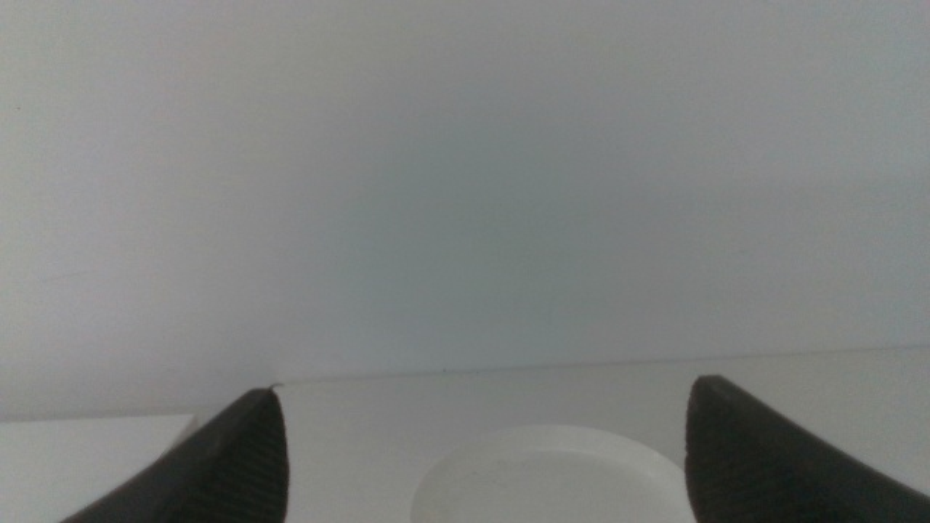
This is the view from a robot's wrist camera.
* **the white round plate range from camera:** 479 millimetres
